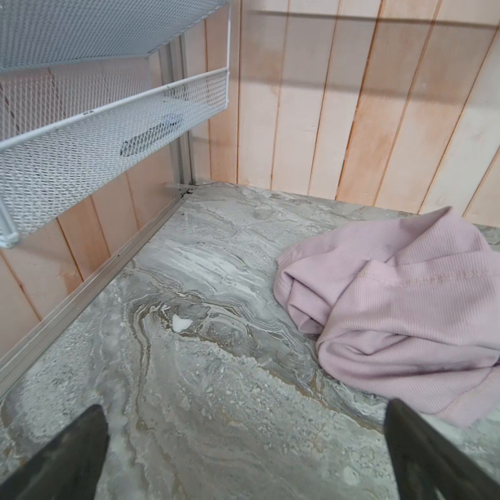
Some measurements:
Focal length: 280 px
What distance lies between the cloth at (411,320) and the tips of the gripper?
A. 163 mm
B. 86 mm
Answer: A
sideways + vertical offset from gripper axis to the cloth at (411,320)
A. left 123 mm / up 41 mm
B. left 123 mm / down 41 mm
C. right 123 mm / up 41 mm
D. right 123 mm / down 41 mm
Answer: D
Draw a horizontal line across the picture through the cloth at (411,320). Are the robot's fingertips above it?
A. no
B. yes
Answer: A
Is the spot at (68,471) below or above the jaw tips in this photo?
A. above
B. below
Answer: B
